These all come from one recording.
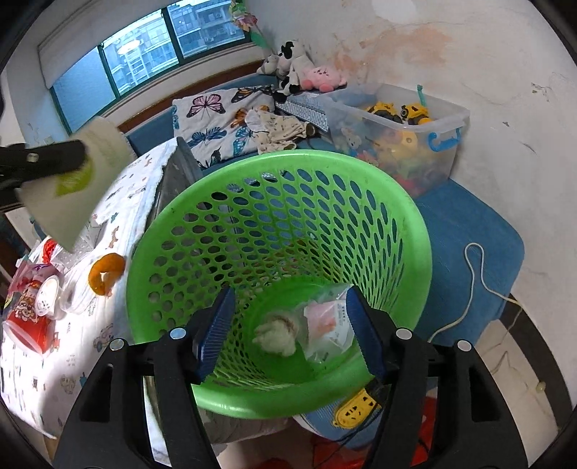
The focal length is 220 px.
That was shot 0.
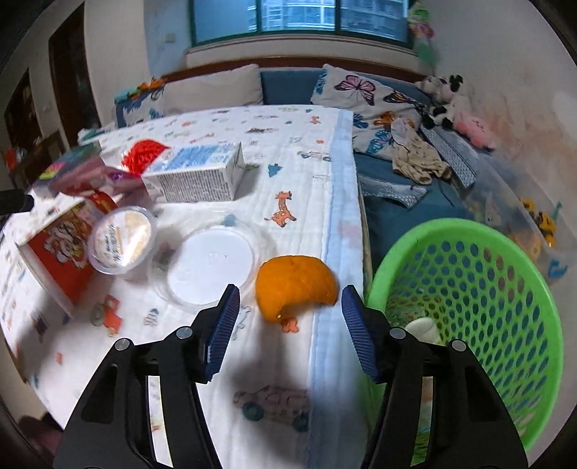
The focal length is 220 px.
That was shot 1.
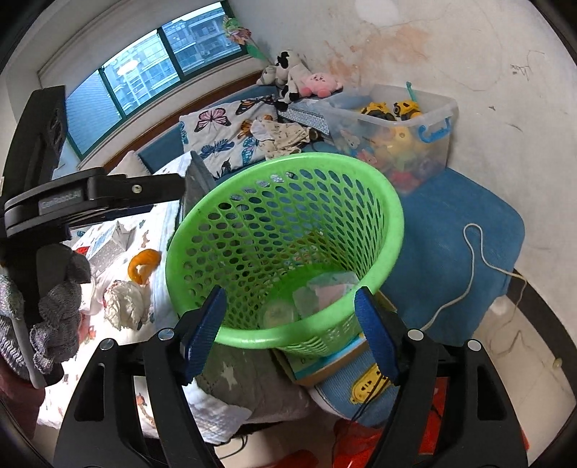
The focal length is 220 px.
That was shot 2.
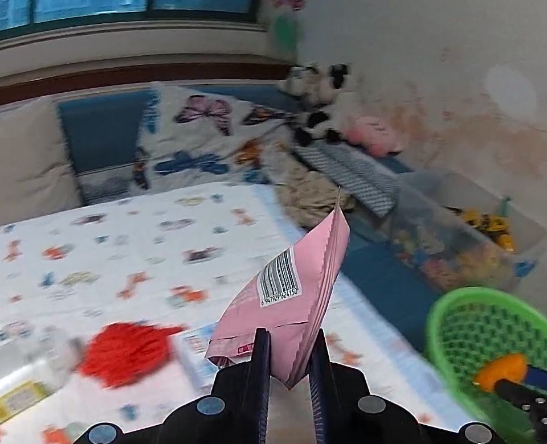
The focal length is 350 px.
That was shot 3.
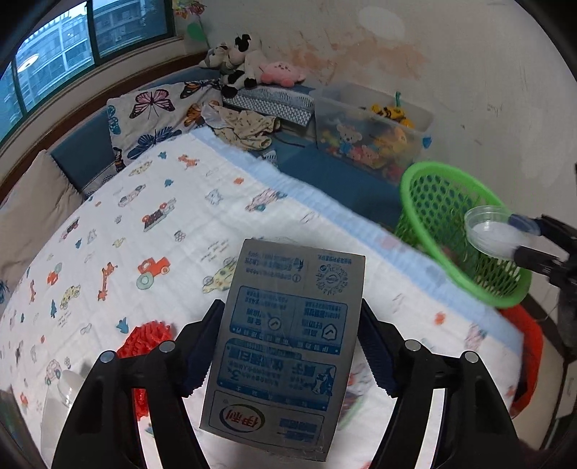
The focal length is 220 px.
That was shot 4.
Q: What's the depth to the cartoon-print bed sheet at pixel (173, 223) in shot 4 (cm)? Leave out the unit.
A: 24.1
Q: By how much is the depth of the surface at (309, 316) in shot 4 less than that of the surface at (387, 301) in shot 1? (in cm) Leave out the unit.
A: 4.2
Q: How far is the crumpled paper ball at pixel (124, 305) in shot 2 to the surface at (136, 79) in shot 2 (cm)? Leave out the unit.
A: 232.3
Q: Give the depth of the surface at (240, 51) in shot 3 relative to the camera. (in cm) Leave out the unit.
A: 195.6
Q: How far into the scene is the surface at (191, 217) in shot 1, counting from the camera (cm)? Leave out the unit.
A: 21.2
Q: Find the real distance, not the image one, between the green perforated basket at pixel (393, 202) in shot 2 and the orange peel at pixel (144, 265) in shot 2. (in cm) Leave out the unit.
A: 30.1
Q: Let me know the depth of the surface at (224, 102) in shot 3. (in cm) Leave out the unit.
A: 124.8
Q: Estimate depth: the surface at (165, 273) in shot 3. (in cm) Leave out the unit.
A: 43.2
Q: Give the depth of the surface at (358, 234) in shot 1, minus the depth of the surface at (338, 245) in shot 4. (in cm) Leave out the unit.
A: -3.3
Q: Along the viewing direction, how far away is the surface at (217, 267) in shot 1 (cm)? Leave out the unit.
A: 17.0
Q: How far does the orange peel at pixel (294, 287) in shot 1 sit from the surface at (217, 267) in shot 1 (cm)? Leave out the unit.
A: 7.5
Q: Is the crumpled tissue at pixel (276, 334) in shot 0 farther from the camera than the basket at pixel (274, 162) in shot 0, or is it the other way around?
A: crumpled tissue
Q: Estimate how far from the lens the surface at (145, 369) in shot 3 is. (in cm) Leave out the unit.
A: 27.9
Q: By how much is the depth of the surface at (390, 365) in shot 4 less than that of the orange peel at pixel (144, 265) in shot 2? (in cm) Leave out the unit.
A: 17.8
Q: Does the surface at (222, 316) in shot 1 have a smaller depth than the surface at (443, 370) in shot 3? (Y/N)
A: Y
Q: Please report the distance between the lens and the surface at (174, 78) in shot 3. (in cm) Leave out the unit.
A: 144.9
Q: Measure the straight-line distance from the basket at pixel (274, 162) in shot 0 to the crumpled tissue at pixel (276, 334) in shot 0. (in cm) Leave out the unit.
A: 25.4
